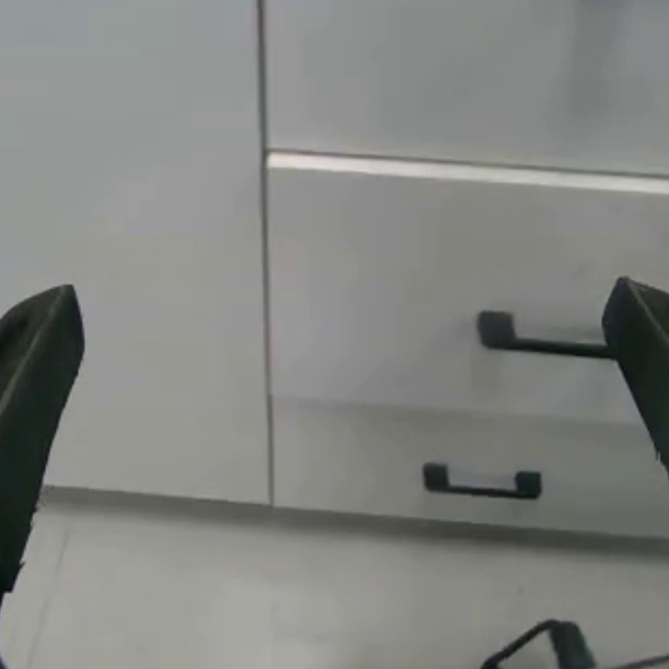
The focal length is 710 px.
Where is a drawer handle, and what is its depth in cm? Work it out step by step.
Position in the image: (459, 483)
Edge pixels: (424, 476), (542, 488)
Size in pixels = √((542 − 424)² + (488 − 476)²) = 119 px
True size ≈ 10.5 cm
Depth = focal length × true size ÷ size in pixels = 710 × 10.5 ÷ 119 = 62.6 cm
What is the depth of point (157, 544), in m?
0.804
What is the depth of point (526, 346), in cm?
45.4
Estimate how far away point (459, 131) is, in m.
0.365
